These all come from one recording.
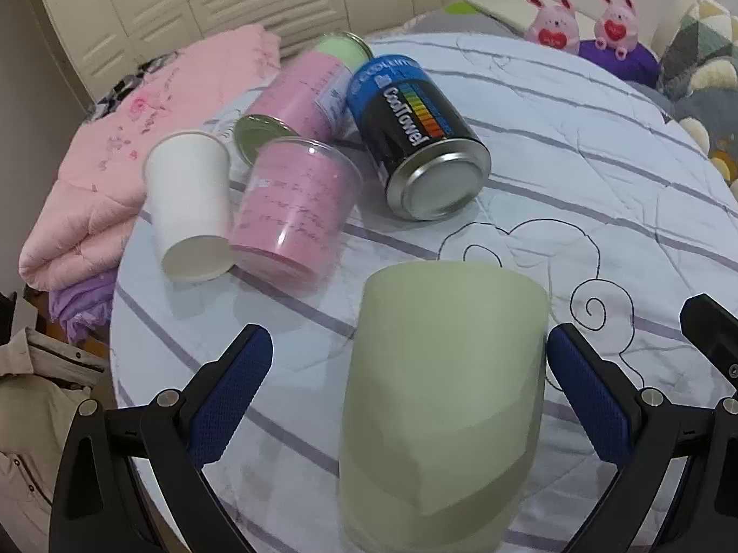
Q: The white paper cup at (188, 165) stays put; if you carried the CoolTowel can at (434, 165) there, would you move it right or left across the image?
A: left
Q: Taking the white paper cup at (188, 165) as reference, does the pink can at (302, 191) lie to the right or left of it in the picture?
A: right
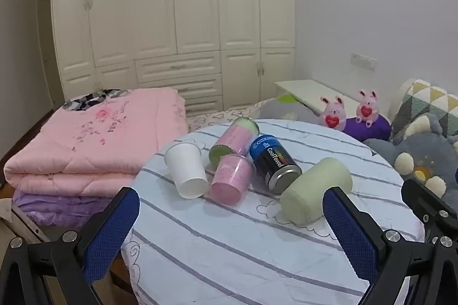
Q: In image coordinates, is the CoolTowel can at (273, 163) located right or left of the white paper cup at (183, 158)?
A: right
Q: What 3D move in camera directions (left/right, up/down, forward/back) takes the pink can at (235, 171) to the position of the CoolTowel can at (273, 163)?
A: 6.5cm to the right, 1.0cm up and 1.1cm forward
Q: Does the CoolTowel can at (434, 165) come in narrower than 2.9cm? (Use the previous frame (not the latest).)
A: no
